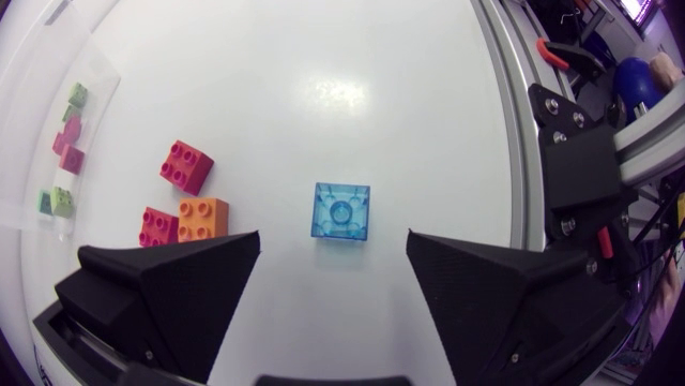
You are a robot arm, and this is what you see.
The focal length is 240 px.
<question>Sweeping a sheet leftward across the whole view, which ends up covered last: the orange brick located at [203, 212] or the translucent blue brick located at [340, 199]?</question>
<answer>The orange brick.</answer>
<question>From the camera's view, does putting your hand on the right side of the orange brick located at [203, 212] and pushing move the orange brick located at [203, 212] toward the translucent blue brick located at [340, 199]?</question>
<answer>No.</answer>
